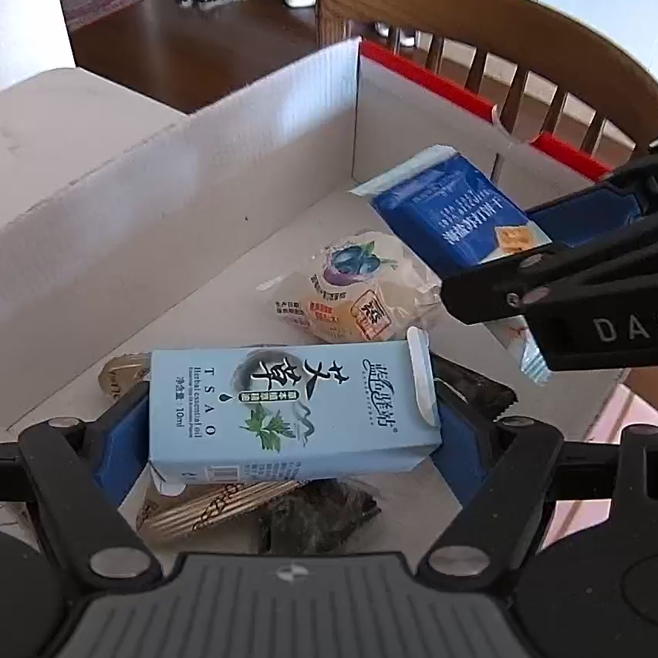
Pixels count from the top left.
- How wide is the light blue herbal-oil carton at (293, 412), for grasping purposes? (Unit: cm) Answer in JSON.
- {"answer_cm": 3.2}
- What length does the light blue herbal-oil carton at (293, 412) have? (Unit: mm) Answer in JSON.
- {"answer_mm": 65}
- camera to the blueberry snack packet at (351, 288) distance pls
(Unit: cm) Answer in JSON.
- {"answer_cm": 28.1}
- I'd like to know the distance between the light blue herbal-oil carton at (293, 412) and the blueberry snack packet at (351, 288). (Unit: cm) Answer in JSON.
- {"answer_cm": 15.8}
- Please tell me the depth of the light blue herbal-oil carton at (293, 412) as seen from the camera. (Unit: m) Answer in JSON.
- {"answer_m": 0.126}
